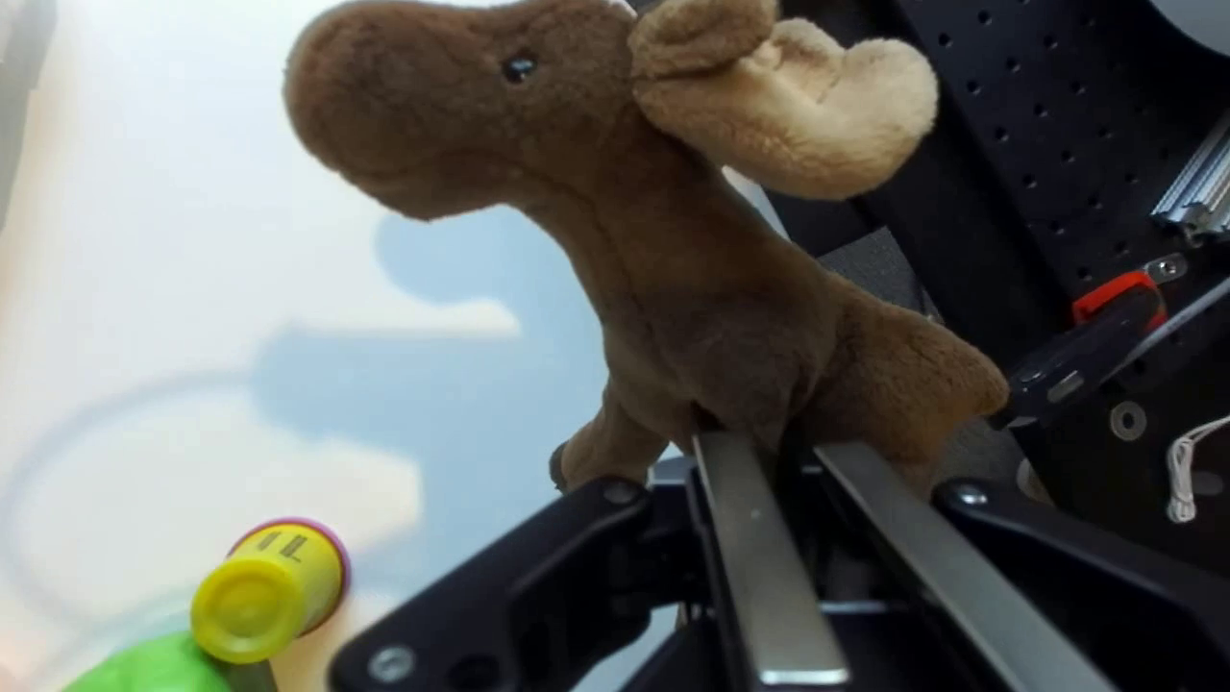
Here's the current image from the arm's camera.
Q1. Estimate depth: the brown plush animal.
A1. 113 millimetres

Q2. What is the real-world size of the yellow cup at its longest?
A2. 65 millimetres

Q3. Give your best guess for how wide the yellow cup is.
A3. 40 millimetres

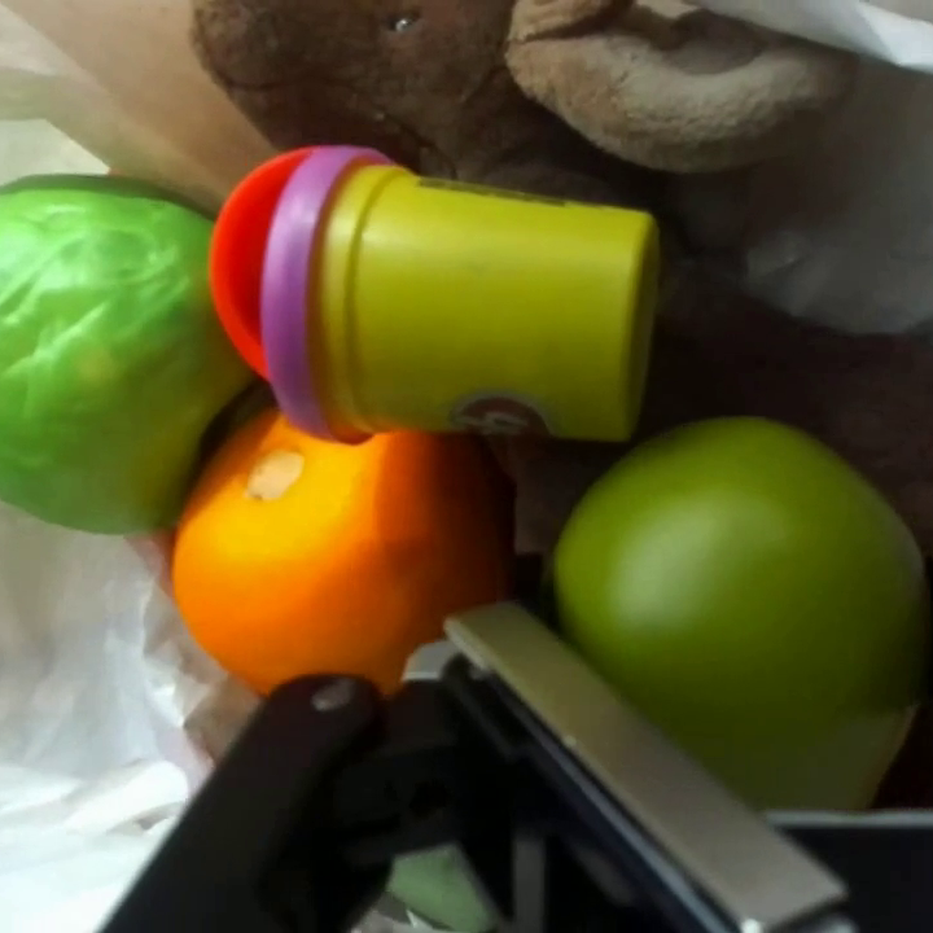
Q4. Estimate depth: the yellow container.
A4. 137 millimetres

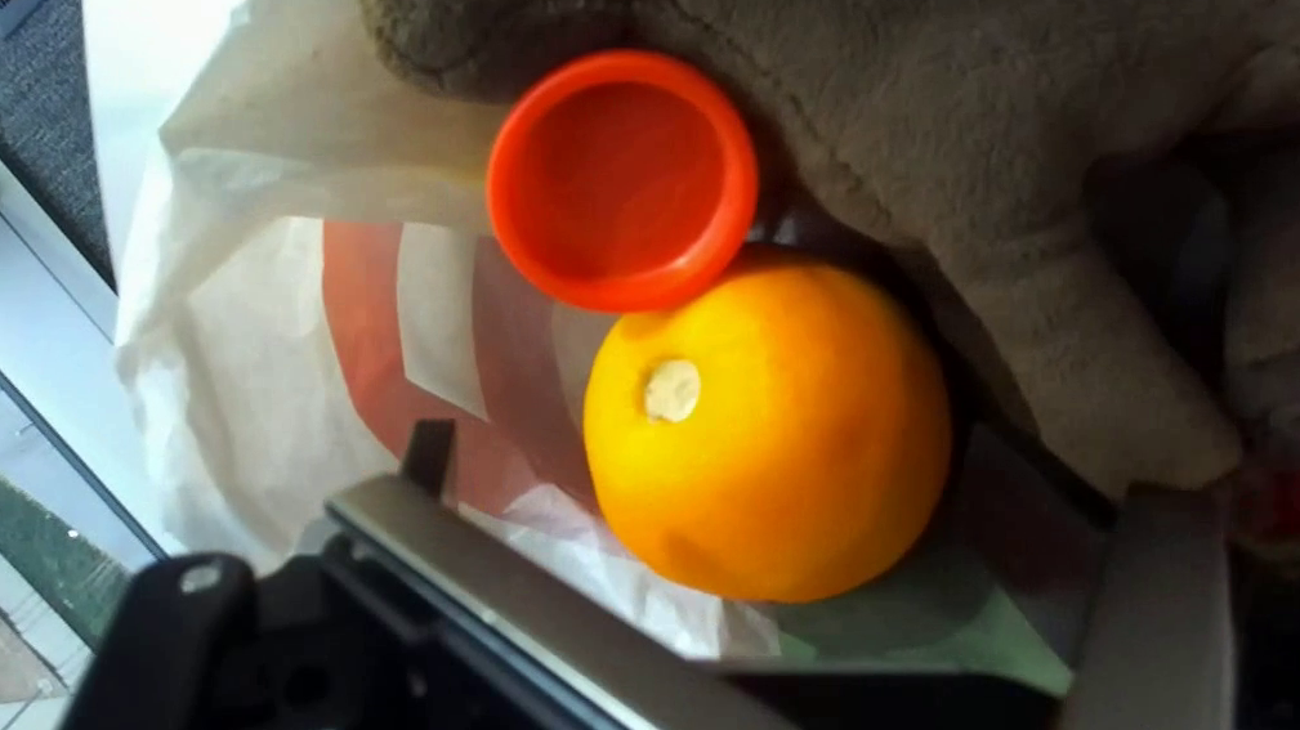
Q5. Estimate depth: the orange-red cup.
A5. 179 millimetres

